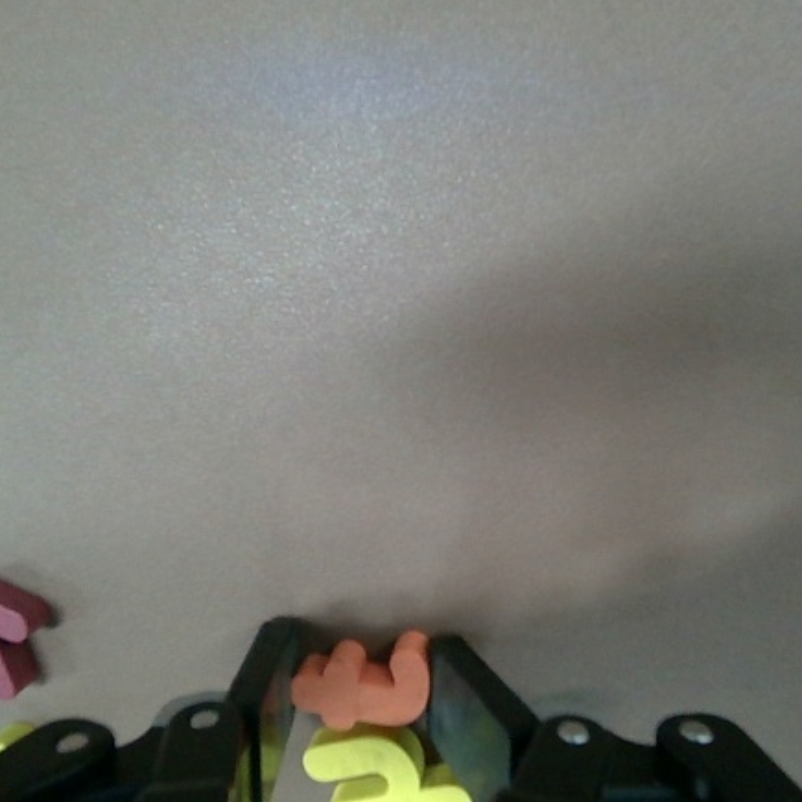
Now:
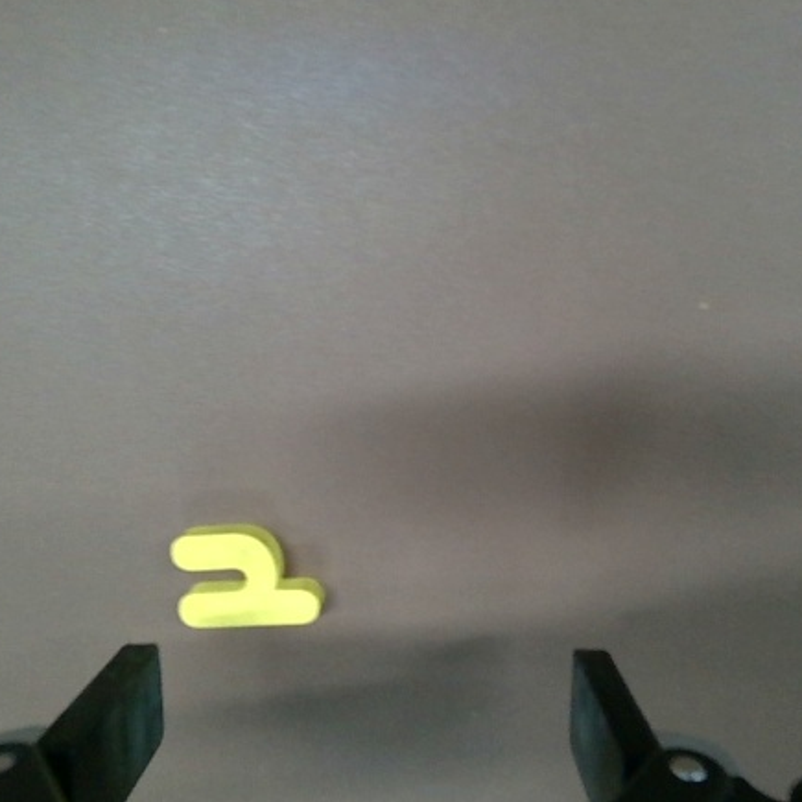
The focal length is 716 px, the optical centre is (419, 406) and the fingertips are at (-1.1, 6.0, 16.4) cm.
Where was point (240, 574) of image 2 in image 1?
[380, 778]
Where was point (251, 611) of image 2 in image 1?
out of view
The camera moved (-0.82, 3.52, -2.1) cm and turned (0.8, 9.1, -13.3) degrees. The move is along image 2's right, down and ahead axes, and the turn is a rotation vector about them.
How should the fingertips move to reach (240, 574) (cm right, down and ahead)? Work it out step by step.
Same point in image 1: (380, 778)
Lens distortion: small
With the camera's turn undone = (380, 778) rotated by (-0.8, -9.1, 13.3) degrees = (174, 770)
Disparity in y = 770 - 574 = 196 px
Pixels from centre = 770 - 406 = 364 px
Depth = (focal length * move down - pixels from centre * move ahead) / disparity = (716 * 3.52 - 364 * (-2.1)) / 196 = (2520.32 - (-764.4)) / 196 = 3284.72 / 196 = 16.8 cm
Right of the camera = (x - centre x) * depth / focal length = (240 - 419) * 16.8 / 716 = -4.2 cm
Down from the camera = (y - centre y) * depth / focal length = (574 - 406) * 16.8 / 716 = 3.9 cm
Offset = (right, down, depth) - fingertips = (-4.2, 3.9, 16.8) - (-1.1, 6.0, 16.4) = (-3.1, -2.1, 0.4) cm
Between the fingers? no
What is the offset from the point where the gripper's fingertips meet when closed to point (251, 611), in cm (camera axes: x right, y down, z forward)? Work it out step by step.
Same point in image 1: out of view, so can't triangulate
Depth by eye: about 16.7 cm
Right of the camera = (x - centre x) * depth / focal length = (251 - 419) * 16.7 / 716 = -3.9 cm
Down from the camera = (y - centre y) * depth / focal length = (611 - 406) * 16.7 / 716 = 4.8 cm
Offset = (right, down, depth) - fingertips = (-3.9, 4.8, 16.7) - (-1.1, 6.0, 16.4) = (-2.8, -1.2, 0.3) cm
Between the fingers? maybe
